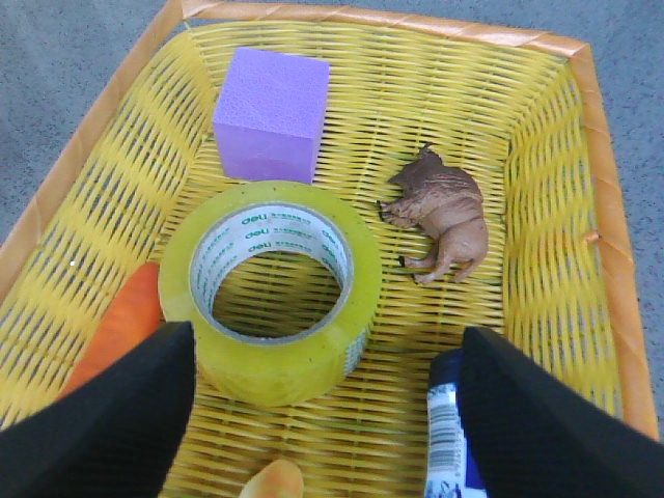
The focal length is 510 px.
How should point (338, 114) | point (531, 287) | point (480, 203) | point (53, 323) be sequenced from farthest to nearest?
point (338, 114) → point (480, 203) → point (531, 287) → point (53, 323)

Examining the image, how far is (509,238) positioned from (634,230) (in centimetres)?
8.8

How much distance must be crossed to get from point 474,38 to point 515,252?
14.7cm

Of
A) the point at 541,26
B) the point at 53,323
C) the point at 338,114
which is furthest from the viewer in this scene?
the point at 541,26

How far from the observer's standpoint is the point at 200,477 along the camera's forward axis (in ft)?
0.82

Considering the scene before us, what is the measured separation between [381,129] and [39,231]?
22.5cm

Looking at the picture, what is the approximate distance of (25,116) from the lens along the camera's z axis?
397 mm

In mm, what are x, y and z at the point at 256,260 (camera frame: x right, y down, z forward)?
(-44, 15, 313)

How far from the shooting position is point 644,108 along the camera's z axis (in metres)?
0.39

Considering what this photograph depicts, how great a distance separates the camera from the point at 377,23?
34.8 cm

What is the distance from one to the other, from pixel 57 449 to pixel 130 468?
2.3 cm

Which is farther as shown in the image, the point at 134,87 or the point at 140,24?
the point at 140,24

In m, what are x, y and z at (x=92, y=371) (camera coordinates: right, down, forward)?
(-0.111, 0.064, 0.243)

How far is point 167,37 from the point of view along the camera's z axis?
34.5cm

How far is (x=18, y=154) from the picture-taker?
0.38 m

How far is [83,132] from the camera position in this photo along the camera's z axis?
28.5 cm

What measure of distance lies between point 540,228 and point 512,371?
0.22 metres

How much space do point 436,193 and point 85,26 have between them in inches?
13.85

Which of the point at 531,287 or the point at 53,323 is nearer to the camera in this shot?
the point at 53,323

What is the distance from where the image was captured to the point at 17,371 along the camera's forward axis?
23.6 cm

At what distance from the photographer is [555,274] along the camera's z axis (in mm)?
273

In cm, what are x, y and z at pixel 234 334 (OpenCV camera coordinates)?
(-4.4, 4.6, 24.0)

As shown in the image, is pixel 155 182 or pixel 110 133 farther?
pixel 155 182
